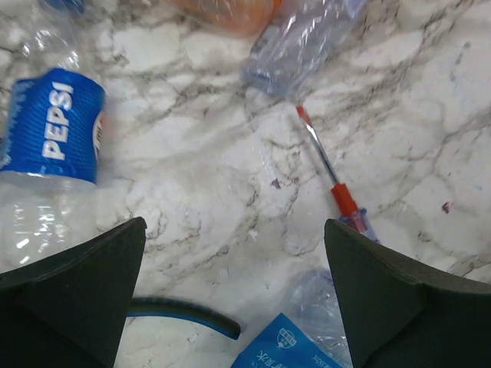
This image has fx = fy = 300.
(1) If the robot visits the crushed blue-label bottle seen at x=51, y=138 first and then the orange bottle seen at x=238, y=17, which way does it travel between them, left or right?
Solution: right
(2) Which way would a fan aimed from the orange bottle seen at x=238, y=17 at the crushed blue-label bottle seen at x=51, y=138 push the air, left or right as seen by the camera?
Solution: left
